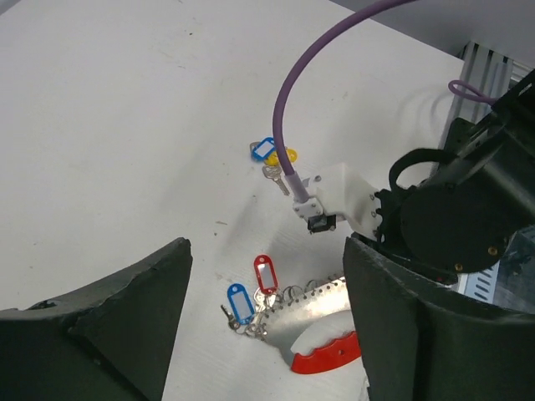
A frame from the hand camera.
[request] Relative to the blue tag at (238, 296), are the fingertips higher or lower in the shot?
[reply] In the shot, the fingertips appear higher than the blue tag at (238, 296).
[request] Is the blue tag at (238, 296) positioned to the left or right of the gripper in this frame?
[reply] I'd say left.
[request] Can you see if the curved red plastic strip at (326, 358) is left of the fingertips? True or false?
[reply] False.
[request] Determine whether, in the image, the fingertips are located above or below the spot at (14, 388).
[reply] In the image, the fingertips are above the spot at (14, 388).
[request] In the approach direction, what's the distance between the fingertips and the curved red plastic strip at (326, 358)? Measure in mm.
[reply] Roughly 19 millimeters.
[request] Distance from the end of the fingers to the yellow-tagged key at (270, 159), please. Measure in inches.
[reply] Something like 13 inches.
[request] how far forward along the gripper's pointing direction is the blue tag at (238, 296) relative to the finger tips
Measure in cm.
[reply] It's 8 centimeters.
